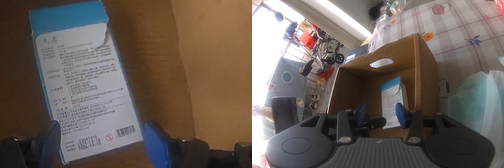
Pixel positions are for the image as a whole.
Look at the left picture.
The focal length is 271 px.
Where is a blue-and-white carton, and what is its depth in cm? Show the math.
Position in the image: (86, 84)
Edges: (61, 5), (103, 152)
Size in the image = sqrt((103 - 61)**2 + (152 - 5)**2) = 153 px
Physical size ~ 12.7 cm
Distance = focal length * physical size / size in the image = 271 * 12.7 / 153 = 22.5 cm
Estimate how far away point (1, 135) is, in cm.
21.2
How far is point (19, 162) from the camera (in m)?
0.08
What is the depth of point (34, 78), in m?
0.23
